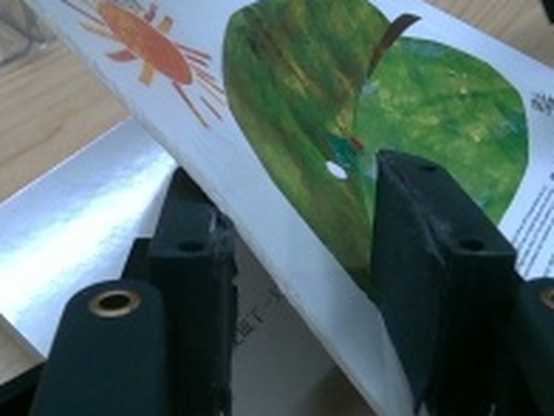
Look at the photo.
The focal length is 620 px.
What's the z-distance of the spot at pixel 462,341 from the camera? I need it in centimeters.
7.7 cm

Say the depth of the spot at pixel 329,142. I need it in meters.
0.147 m

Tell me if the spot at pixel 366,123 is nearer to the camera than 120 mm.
Nope

